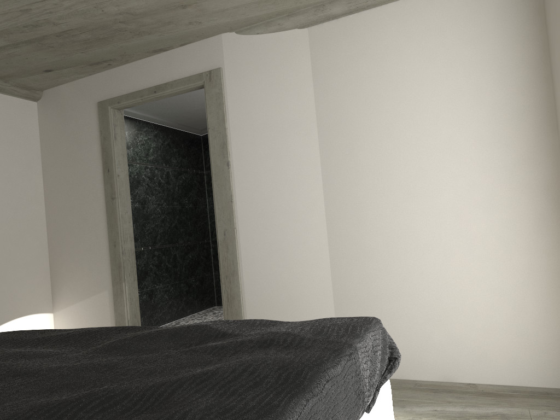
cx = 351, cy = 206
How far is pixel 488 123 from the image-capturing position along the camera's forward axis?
3144mm

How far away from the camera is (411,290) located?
3.38 metres

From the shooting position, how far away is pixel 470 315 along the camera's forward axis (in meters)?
3.21

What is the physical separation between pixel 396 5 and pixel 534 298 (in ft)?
7.27

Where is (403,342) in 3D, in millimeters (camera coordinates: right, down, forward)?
(372, 973, 3413)

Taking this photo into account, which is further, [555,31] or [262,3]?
[262,3]

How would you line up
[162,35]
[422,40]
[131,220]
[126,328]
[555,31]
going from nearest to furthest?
[126,328]
[555,31]
[422,40]
[162,35]
[131,220]

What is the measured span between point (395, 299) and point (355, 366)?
2015 mm

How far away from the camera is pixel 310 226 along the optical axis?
12.1 ft

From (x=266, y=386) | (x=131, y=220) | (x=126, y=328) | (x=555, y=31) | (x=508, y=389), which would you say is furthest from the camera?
(x=131, y=220)

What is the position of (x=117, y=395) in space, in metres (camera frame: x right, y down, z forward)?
(-0.57, 0.46, 1.15)

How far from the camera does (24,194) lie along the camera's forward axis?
4.69 m

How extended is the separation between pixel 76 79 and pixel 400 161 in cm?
338

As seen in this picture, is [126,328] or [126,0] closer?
[126,328]

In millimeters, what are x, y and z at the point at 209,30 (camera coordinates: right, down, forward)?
(-1138, -1408, 3820)

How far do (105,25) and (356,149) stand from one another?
82.2 inches

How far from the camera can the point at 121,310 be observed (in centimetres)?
442

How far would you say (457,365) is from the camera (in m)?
3.25

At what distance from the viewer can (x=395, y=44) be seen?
11.2ft

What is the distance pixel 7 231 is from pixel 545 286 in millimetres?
4697

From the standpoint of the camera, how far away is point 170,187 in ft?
22.7

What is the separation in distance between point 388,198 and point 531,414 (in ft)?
5.34

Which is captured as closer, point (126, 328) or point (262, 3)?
point (126, 328)
